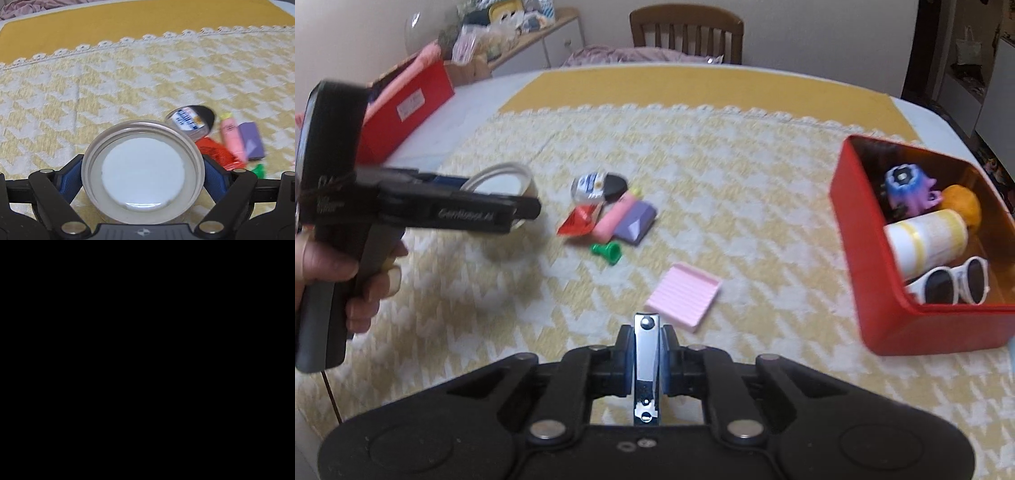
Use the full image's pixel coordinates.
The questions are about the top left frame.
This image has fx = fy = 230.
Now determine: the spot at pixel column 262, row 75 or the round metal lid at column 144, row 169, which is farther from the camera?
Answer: The spot at pixel column 262, row 75, I'd say.
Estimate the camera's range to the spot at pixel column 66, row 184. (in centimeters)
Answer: Its depth is about 11 cm.
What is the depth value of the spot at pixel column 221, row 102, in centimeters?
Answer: Depth: 26 cm.
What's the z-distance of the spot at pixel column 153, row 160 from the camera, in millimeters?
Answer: 142 mm from the camera.
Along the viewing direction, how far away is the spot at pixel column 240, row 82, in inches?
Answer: The spot at pixel column 240, row 82 sits about 11 in away.
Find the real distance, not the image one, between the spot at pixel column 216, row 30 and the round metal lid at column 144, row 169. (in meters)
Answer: About 0.33 m apart.
